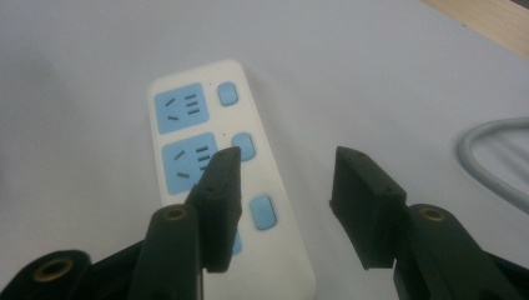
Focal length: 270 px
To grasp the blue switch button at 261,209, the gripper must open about 1.1cm.
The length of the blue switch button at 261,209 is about 1.7cm.
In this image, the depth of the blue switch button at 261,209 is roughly 15.0cm.
